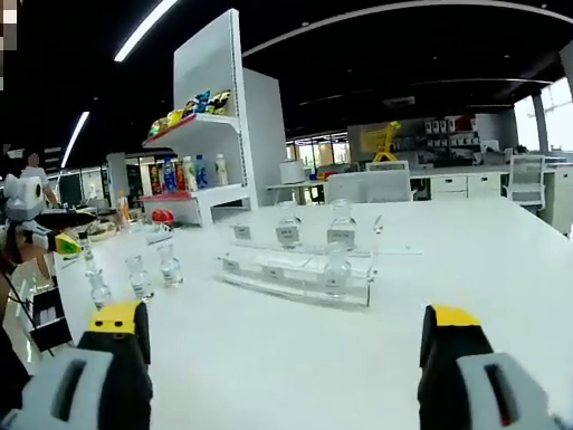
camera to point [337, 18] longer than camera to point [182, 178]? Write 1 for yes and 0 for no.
1
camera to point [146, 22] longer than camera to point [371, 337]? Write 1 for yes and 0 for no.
1
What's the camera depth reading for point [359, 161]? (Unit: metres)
5.01 m.
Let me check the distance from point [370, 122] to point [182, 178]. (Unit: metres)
4.90 m.
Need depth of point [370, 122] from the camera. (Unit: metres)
4.94 m.
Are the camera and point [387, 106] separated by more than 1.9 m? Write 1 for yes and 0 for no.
1
